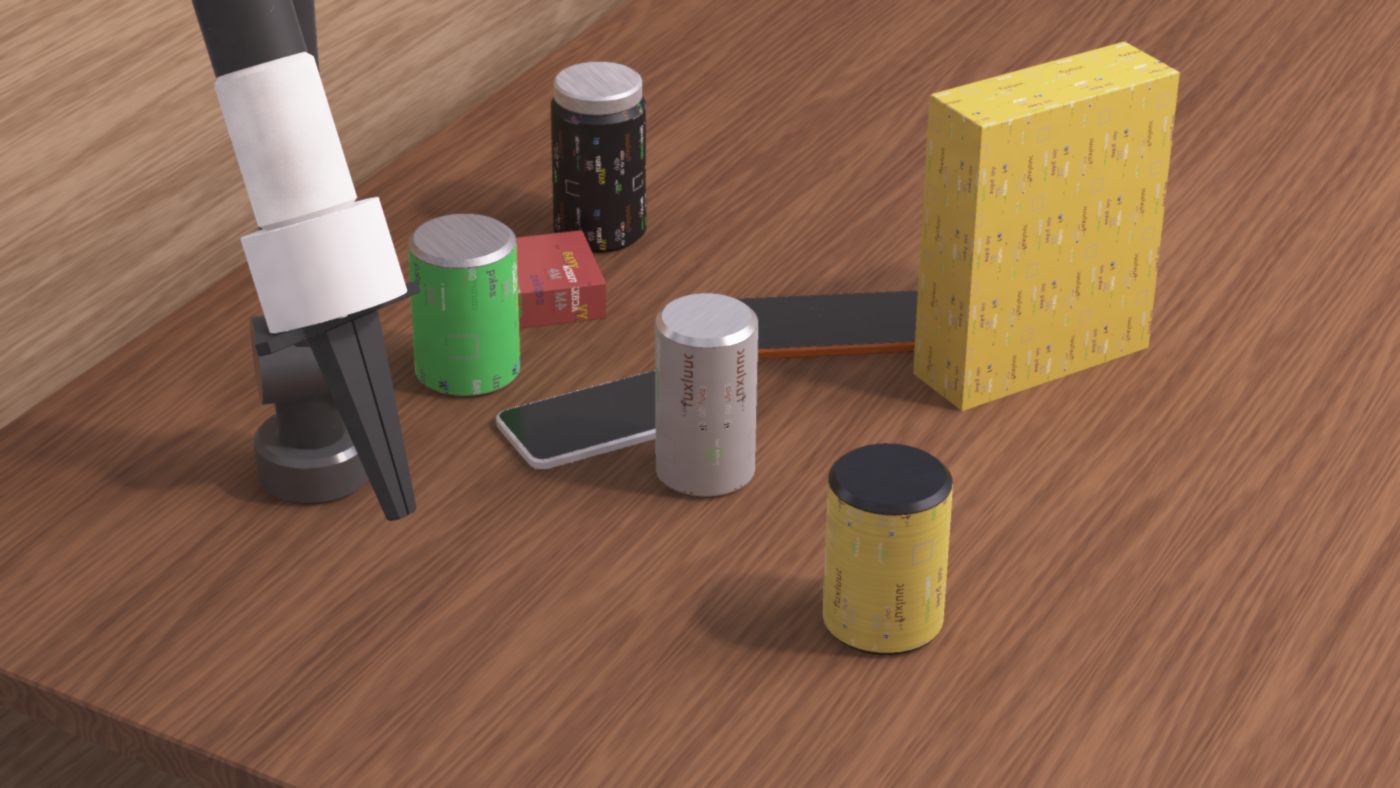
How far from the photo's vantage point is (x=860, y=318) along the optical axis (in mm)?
1934

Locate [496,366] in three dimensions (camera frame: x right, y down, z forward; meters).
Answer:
(-0.141, -0.019, 1.844)

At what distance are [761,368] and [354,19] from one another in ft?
1.860

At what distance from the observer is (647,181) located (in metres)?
2.134

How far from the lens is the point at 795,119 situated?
7.323 ft

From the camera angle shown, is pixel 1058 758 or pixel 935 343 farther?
pixel 935 343

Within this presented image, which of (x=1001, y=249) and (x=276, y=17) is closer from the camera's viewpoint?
(x=276, y=17)

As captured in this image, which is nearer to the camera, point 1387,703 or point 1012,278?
point 1387,703

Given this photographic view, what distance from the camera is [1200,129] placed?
2.222 meters

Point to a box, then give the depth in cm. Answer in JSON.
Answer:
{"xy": [1042, 222], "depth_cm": 179.8}

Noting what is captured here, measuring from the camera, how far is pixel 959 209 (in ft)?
5.826

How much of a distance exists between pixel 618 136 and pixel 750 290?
0.496 ft

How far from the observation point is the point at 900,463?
62.44 inches

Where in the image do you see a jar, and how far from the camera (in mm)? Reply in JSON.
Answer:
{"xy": [599, 154], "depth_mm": 1981}

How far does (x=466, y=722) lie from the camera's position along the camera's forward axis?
60.98 inches

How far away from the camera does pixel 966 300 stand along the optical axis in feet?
5.901

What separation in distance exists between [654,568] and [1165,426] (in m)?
0.389

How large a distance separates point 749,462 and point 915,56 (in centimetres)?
70.1

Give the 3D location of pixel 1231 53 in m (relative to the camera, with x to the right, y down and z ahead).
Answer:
(0.471, -0.301, 2.352)
